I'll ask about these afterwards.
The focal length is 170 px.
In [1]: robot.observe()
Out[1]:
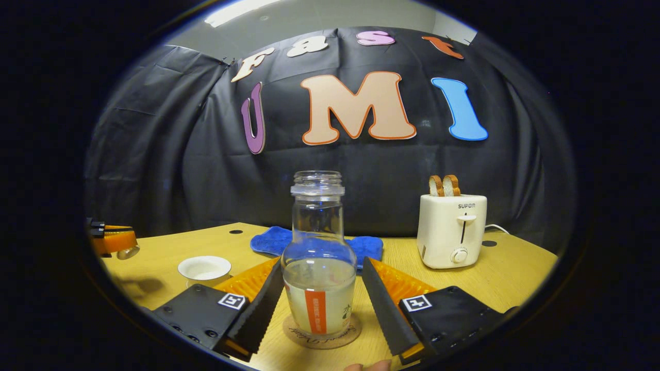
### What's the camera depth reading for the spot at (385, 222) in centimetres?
49.4 cm

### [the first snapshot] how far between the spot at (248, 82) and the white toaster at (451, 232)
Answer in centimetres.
103.3 cm

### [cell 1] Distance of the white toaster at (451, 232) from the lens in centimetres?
24.3 cm

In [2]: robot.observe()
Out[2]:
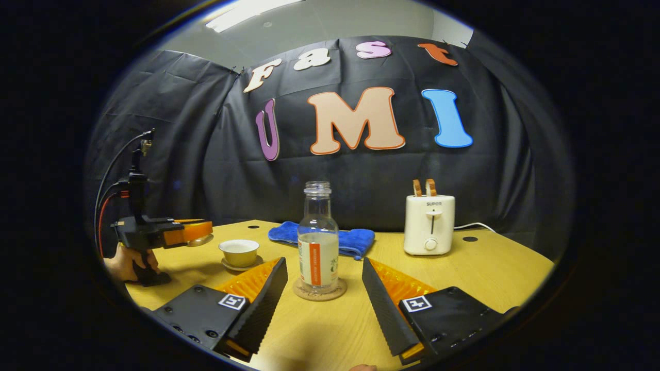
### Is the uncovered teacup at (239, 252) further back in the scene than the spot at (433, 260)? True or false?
False

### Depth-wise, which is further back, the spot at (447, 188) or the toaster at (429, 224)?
The spot at (447, 188)

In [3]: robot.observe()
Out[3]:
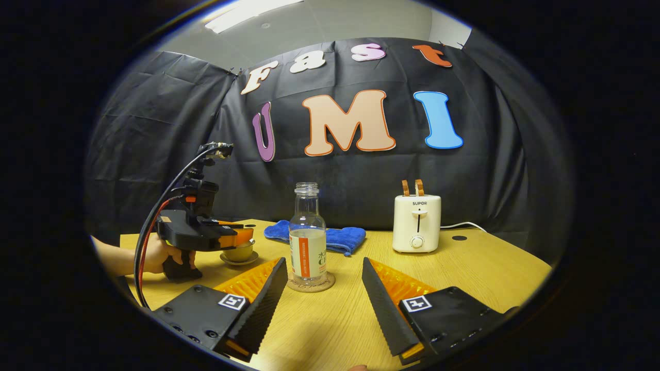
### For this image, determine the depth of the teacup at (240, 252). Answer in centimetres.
28.5 cm

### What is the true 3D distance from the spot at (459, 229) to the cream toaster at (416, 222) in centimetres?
37.2 cm

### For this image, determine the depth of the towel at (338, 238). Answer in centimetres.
44.5 cm

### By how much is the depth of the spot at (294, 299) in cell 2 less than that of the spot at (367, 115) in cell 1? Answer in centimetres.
26.8 cm

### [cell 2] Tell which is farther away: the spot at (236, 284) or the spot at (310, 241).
The spot at (310, 241)

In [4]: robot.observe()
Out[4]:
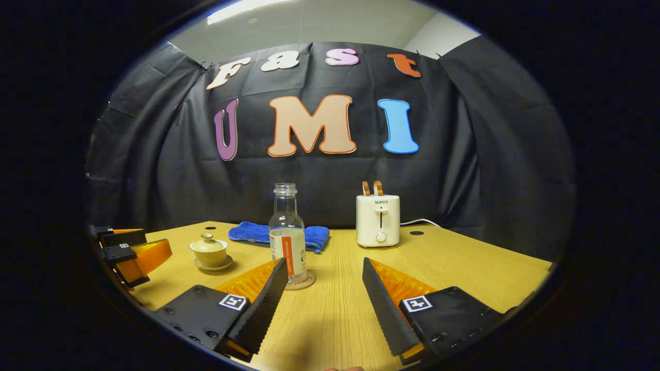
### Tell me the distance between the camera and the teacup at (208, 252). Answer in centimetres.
23.0 cm

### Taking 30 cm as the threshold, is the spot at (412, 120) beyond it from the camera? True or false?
True

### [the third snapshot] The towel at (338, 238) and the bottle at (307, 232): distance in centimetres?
23.0 cm

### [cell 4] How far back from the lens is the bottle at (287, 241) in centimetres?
23.8 cm

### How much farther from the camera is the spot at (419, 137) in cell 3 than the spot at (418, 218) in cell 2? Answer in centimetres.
17.9 cm

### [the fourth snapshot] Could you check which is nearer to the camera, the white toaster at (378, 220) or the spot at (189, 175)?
The white toaster at (378, 220)

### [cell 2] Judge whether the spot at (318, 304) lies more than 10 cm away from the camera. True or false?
True

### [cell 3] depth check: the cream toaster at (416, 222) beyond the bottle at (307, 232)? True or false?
True

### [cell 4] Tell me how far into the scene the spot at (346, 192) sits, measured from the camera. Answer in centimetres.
65.8 cm

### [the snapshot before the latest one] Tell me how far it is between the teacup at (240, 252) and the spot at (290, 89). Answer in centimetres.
85.4 cm

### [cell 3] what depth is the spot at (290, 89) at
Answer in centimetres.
69.6 cm

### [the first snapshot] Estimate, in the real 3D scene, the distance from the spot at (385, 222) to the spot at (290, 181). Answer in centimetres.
36.4 cm

